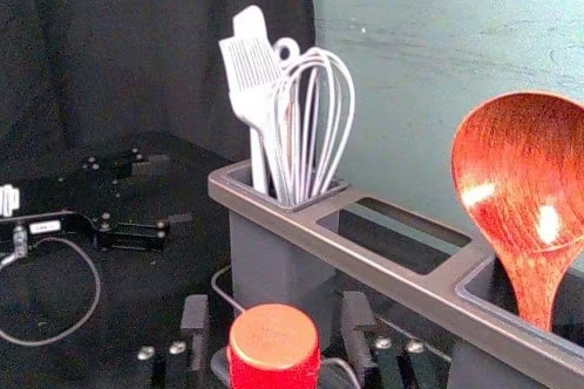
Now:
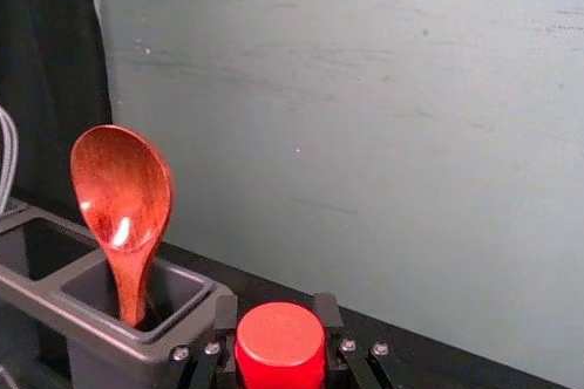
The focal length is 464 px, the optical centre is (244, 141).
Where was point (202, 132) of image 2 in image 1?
[419, 119]
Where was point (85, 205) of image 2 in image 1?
[465, 189]
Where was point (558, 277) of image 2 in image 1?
out of view
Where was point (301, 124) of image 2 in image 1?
hidden
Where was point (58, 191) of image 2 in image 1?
hidden
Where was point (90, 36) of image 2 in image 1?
[303, 15]
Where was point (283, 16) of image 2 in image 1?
out of view
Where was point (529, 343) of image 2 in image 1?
out of view
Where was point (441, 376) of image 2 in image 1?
out of view
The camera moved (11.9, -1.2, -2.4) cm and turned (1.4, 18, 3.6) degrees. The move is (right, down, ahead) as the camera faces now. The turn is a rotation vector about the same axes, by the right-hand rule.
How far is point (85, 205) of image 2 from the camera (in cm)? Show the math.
Same point in image 1: (465, 189)
Lens distortion: small
Without the rotation = (465, 189) rotated by (-1.4, -18, -3.6) degrees = (308, 187)
Disparity in x = 308 − 85 = 223 px
Pixels from centre = 308 − 244 = 64 px
Depth = (focal length × move right − pixels from centre × move ahead) / disparity = (464 × 11.9 − 64 × (-2.4)) / 223 = (5521.6 − (-153.6)) / 223 = 5675.2 / 223 = 25.4 cm
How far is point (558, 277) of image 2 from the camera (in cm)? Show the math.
Same point in image 1: out of view, so can't triangulate
Depth ≈ 64.0 cm
